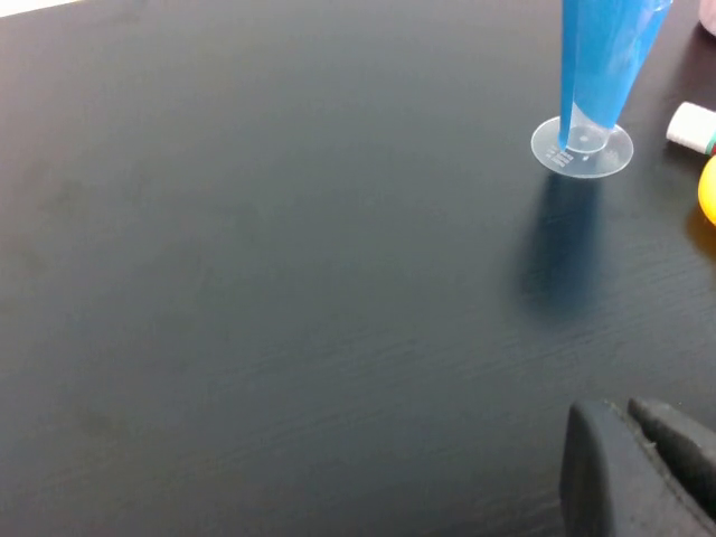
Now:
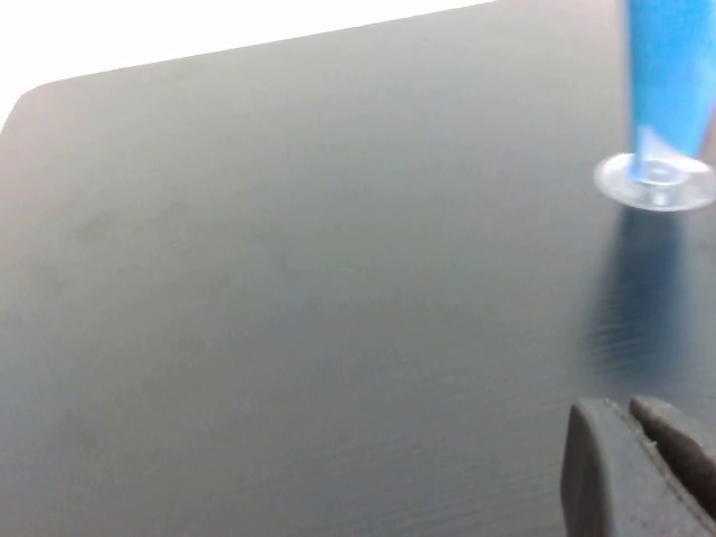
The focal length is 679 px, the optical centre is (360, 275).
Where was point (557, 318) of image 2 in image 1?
[492, 287]
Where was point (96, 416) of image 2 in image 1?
[100, 392]
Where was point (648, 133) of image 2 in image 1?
[577, 109]
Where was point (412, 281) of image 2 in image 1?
[367, 252]
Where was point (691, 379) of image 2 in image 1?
[598, 342]
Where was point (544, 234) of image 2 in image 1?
[482, 202]
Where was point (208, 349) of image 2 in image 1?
[191, 324]
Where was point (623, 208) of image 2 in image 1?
[550, 177]
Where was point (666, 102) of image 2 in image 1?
[590, 86]
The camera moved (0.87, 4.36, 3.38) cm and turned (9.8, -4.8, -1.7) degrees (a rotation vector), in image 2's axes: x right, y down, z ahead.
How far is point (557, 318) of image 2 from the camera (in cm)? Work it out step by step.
In image 1: (492, 287)
Lens distortion: small
Corrected for the turn = (492, 287) rotated by (-9.8, 4.8, 1.7) degrees = (553, 411)
Disparity in y = 411 - 318 = 93 px
Pixels from centre = 411 - 275 = 136 px
Depth = (focal length × move down - pixels from centre × move ahead) / disparity = (679 × 4.36 - 136 × 3.38) / 93 = (2960.44 - 459.68) / 93 = 2500.76 / 93 = 26.9 cm
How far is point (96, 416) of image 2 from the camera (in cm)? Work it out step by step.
In image 1: (100, 392)
Lens distortion: small
Corrected for the turn = (100, 392) rotated by (-9.8, 4.8, 1.7) degrees = (149, 504)
Disparity in y = 504 - 416 = 88 px
Pixels from centre = 504 - 275 = 229 px
Depth = (focal length × move down - pixels from centre × move ahead) / disparity = (679 × 4.36 - 229 × 3.38) / 88 = (2960.44 - 774.02) / 88 = 2186.42 / 88 = 24.8 cm
